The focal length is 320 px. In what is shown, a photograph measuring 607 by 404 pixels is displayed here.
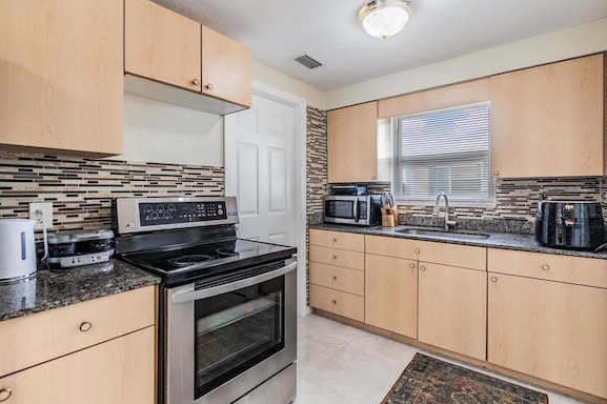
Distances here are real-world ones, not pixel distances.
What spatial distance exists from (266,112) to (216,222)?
3.81ft

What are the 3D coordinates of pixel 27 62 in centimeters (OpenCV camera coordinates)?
(-106, -54, 124)

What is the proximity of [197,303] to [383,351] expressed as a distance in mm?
1601

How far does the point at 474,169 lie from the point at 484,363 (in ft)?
4.82

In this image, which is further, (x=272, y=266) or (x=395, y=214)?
(x=395, y=214)

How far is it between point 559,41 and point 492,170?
0.92 metres

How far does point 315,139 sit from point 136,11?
192cm

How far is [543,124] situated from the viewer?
6.98ft

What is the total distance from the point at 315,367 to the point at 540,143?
7.10ft

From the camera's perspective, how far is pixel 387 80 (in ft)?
9.51

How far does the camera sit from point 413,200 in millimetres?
2983

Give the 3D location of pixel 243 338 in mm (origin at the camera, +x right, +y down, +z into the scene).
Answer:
(-295, 674, 1600)

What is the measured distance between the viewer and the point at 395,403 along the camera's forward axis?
1.81m

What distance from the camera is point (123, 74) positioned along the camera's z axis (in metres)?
1.50

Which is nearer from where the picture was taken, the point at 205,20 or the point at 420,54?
the point at 205,20

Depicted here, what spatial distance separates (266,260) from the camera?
1.67 metres

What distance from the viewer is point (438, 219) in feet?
9.18

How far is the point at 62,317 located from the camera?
41.7 inches

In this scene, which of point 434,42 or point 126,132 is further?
point 434,42

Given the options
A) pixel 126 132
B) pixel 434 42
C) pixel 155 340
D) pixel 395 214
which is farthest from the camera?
pixel 395 214

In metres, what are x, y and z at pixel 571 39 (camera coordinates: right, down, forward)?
(1.74, -1.06, 2.02)

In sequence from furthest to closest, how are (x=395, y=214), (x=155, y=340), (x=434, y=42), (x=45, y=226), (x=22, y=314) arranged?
(x=395, y=214)
(x=434, y=42)
(x=45, y=226)
(x=155, y=340)
(x=22, y=314)

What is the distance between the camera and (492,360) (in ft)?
6.72
